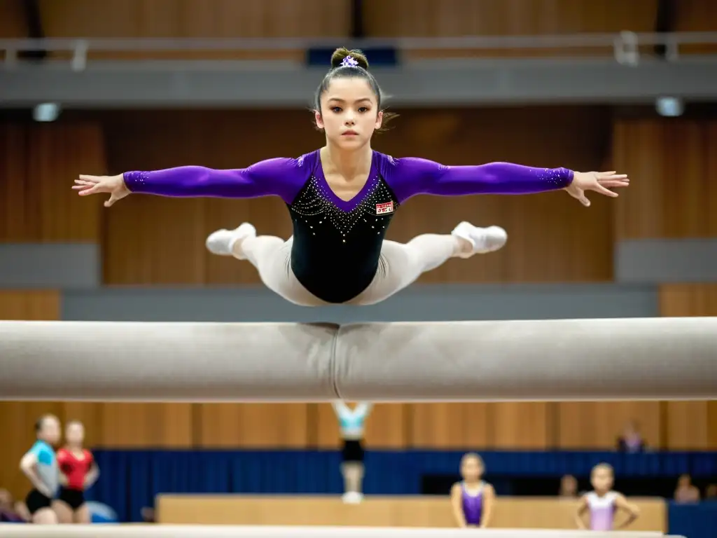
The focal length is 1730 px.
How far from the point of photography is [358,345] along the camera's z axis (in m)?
4.81

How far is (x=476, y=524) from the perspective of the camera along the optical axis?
12922 millimetres

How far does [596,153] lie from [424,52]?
8.80ft

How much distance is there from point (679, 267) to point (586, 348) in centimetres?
1678

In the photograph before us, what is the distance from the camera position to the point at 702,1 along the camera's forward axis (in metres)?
22.5

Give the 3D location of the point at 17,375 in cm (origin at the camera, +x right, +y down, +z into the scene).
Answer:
(-92, 29, 468)

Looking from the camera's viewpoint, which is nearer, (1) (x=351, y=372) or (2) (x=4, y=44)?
(1) (x=351, y=372)

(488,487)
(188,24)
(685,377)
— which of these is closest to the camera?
(685,377)

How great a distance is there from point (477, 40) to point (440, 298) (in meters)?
2.97

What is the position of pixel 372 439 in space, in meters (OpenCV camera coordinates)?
(0.17, 2.12, 21.59)

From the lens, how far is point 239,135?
2391 centimetres

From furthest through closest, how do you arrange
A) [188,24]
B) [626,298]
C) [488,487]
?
1. [188,24]
2. [626,298]
3. [488,487]

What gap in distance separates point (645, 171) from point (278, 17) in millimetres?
5350

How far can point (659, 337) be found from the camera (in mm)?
4531

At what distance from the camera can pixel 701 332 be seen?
450cm

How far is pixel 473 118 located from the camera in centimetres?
2366

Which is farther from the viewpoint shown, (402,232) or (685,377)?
(402,232)

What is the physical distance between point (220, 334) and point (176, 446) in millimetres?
17099

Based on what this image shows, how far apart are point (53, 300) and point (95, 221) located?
6.68 ft

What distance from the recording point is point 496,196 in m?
24.0

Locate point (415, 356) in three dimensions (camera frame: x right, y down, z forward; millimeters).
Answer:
(155, 237, 4723)

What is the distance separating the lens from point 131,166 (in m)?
23.8

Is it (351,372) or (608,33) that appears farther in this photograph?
(608,33)
